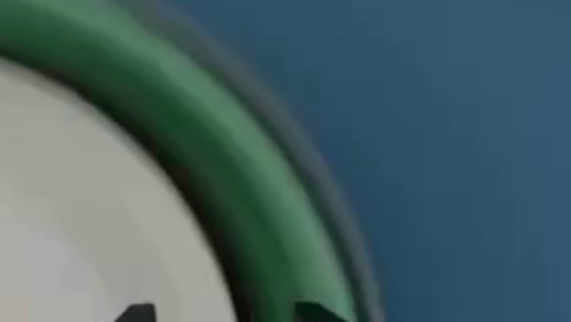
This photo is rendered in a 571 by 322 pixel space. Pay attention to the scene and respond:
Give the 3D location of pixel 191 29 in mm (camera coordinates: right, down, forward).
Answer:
(-29, -39, 197)

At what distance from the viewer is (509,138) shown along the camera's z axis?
0.206 meters

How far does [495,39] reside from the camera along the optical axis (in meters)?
0.205

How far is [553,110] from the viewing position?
0.207 m

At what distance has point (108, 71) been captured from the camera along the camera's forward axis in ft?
0.548

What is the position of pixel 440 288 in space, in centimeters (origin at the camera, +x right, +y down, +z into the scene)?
(4.5, 3.9, 20.7)

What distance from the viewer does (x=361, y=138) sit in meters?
0.203

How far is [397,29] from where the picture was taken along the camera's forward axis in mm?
203

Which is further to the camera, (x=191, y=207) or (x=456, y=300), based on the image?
(x=456, y=300)

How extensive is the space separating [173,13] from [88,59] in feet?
0.128

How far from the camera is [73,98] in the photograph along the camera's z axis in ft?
0.545

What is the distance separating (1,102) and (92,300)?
2.45 inches

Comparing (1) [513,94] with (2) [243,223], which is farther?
(1) [513,94]

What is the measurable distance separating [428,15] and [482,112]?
1.26 inches

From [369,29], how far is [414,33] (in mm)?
13

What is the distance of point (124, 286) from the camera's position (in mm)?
176

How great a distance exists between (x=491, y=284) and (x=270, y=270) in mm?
75

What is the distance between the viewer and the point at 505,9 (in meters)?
0.205

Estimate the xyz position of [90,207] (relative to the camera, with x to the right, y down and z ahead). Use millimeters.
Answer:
(-55, 13, 176)

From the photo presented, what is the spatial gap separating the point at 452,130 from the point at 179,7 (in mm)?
88

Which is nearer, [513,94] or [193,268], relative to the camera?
[193,268]
